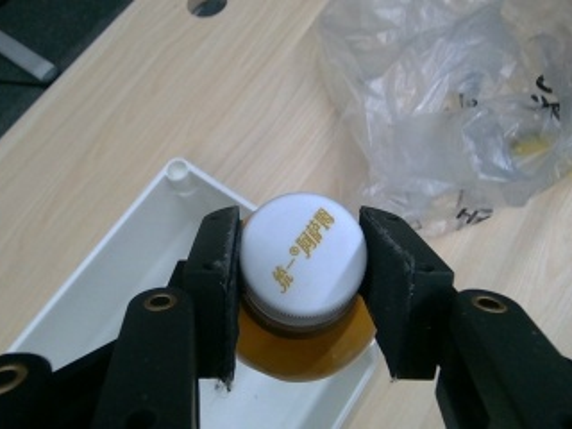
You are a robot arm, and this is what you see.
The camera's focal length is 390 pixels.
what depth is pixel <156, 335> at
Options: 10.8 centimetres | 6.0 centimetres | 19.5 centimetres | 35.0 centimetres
6.0 centimetres
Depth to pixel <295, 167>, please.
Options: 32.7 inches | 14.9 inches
14.9 inches
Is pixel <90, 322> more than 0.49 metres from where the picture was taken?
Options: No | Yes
No
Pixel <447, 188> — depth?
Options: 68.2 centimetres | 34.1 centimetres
34.1 centimetres
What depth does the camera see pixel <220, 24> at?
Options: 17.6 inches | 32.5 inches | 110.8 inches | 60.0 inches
17.6 inches
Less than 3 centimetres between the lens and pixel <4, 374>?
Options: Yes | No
No
